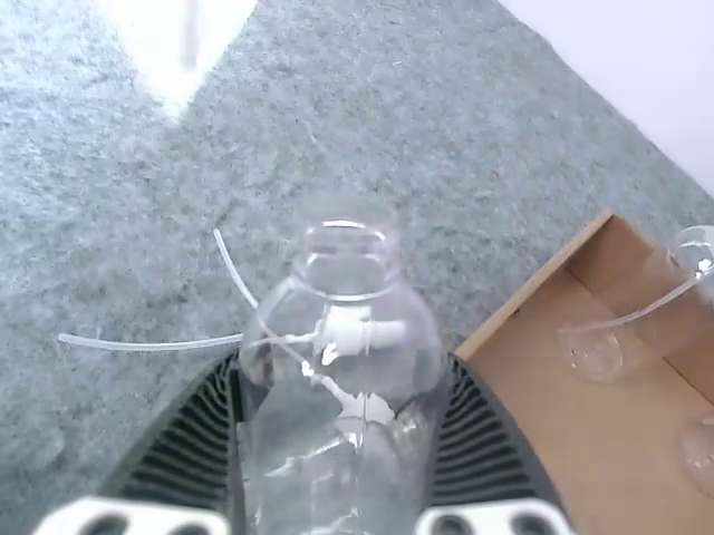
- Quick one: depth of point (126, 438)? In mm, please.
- The camera is 191 millimeters from point (126, 438).
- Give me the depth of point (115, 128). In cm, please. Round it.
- About 26 centimeters.
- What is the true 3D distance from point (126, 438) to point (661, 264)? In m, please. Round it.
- 0.23 meters or so.
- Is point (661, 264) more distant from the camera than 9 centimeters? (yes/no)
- Yes
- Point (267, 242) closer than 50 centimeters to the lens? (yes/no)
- Yes
